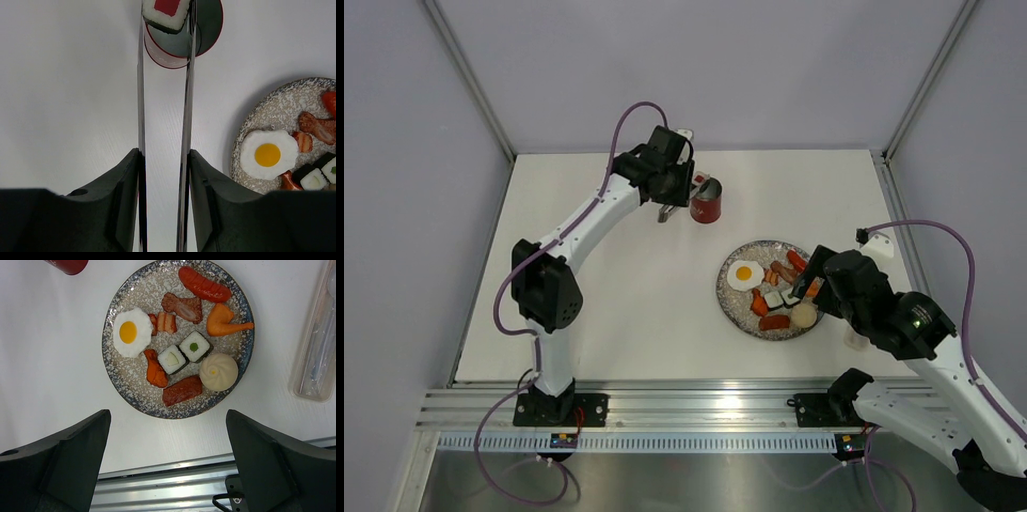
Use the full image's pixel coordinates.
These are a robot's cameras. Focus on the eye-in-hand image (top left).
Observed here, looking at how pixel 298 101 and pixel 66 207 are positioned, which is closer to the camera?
pixel 66 207

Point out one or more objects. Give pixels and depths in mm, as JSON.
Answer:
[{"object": "sushi roll", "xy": [167, 10], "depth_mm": 180}]

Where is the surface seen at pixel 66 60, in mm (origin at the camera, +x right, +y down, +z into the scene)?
(-149, -99, 296)

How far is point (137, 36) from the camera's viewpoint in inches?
11.85

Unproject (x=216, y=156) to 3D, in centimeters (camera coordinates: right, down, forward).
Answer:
(8.0, 4.8, 34.5)

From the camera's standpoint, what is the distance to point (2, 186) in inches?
12.43

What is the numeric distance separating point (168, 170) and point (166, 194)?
0.043 m

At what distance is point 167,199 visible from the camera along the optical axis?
0.349 meters

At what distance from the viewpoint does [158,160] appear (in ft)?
1.101

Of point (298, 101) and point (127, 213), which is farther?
point (298, 101)

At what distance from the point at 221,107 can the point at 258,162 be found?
105 mm

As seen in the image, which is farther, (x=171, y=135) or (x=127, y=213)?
(x=171, y=135)

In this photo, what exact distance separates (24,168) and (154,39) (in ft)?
0.922

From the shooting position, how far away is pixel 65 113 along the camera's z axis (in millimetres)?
308

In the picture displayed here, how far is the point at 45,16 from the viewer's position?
284mm

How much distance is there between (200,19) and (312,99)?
251mm

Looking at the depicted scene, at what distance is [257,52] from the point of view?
1.059 feet

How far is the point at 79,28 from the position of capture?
291 mm
